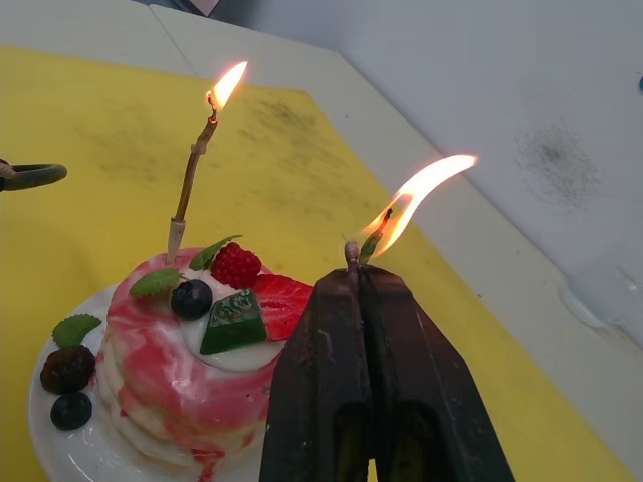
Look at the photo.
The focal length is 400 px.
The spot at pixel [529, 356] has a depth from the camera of 15.4 in.
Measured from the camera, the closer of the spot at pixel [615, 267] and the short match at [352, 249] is the short match at [352, 249].
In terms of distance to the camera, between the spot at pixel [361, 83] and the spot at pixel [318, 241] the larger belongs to the spot at pixel [361, 83].
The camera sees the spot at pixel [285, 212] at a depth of 13.4 in.
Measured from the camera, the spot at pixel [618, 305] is 18.8 in away.
